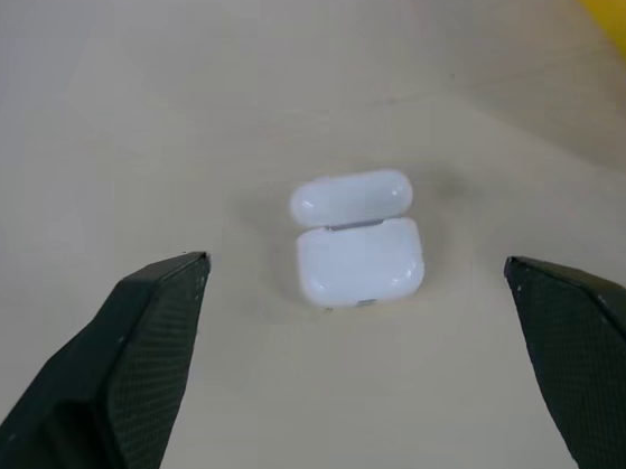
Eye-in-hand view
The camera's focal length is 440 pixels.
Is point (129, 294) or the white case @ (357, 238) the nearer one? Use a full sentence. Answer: For point (129, 294) versus the white case @ (357, 238), closer to the camera is point (129, 294).
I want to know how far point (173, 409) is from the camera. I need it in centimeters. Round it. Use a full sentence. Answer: The scene depth at point (173, 409) is 8 cm.
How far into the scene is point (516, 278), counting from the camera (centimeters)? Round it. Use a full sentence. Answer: Point (516, 278) is at a depth of 10 cm.
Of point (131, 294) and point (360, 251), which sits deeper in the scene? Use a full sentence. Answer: Between point (131, 294) and point (360, 251), the one lying at greater depth is point (360, 251).
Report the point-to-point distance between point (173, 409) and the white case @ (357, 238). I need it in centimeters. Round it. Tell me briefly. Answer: Straight-line distance, point (173, 409) to the white case @ (357, 238): 11 cm.
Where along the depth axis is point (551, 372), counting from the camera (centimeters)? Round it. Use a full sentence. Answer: The camera's distance to point (551, 372) comes out to 8 cm.
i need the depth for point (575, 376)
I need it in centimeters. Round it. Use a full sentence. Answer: The distance between the lens and point (575, 376) is 7 cm.
